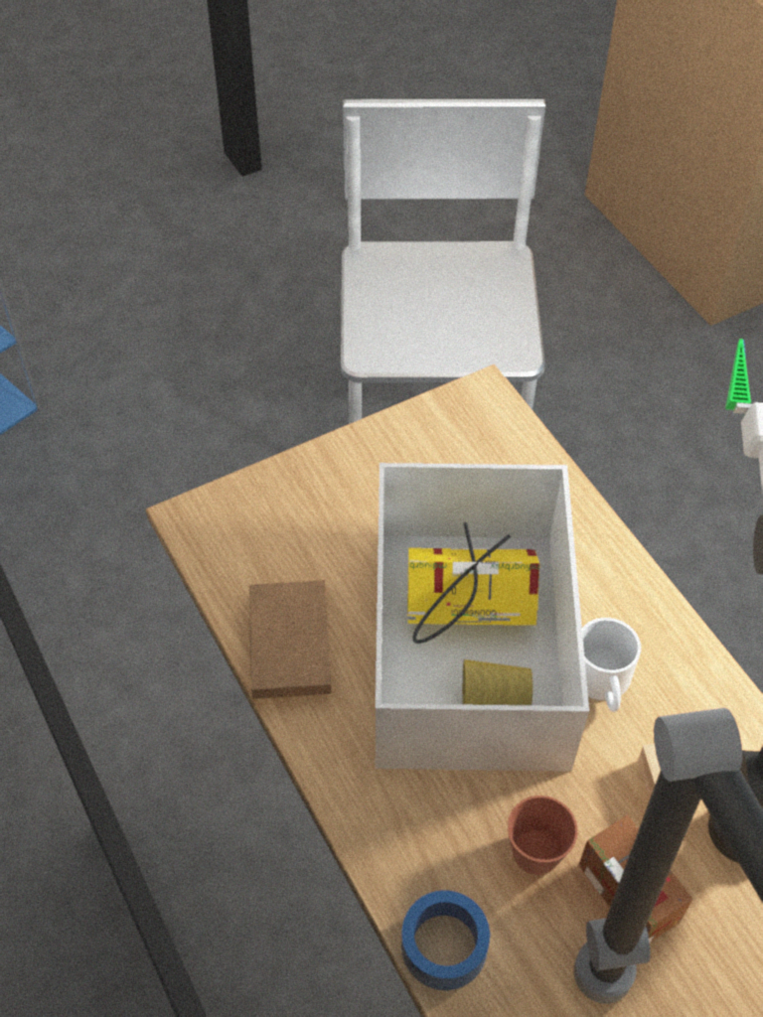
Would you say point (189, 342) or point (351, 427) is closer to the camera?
point (351, 427)

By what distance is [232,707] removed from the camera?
9.294 ft

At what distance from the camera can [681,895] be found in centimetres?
155.0

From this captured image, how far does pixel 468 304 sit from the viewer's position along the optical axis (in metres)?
2.92

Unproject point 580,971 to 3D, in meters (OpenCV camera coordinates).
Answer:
(0.235, 0.546, 1.542)

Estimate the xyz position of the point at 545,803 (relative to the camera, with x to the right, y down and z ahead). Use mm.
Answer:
(205, 369, 1634)

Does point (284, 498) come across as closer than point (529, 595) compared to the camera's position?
No

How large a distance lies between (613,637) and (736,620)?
49.73 inches

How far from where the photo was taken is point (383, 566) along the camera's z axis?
1.92 metres

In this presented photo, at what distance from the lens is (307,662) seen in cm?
179.3

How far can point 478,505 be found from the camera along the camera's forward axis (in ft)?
6.18

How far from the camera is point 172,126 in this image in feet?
13.14

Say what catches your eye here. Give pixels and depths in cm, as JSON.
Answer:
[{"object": "mug", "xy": [609, 657], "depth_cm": 182.7}, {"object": "cup", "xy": [496, 684], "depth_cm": 172.9}]

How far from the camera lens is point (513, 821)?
5.330ft

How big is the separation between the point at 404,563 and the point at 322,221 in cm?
205.4

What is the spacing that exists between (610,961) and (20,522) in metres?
2.06

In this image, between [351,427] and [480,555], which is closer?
[480,555]

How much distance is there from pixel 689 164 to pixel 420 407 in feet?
5.17
